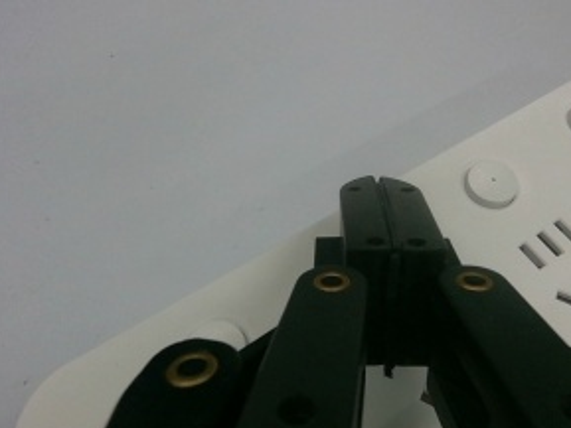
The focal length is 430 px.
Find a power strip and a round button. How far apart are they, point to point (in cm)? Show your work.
Power strip: at (562, 227), depth ~ 11.5 cm
Round button: at (490, 182), depth ~ 12.0 cm
Gap in the image plane ~ 2.2 cm
Depth gap = 12.0 - 11.5 = 0.5 cm
Straight-line distance = sqrt(gap in the image plane**2 + depth gap**2) = sqrt(2.2**2 + 0.5**2) = 2.3 cm
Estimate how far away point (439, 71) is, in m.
0.190
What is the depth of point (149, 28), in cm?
20.5
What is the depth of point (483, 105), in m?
0.180
